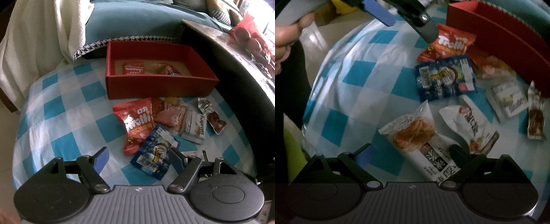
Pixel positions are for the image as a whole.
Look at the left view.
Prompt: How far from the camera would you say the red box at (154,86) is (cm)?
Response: I'd estimate 27.5 centimeters.

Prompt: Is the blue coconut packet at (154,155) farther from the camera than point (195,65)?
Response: No

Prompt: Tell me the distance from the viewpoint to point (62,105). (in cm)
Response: Estimated at 26.6 centimeters.

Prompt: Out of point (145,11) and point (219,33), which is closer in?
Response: The nearer one is point (145,11).

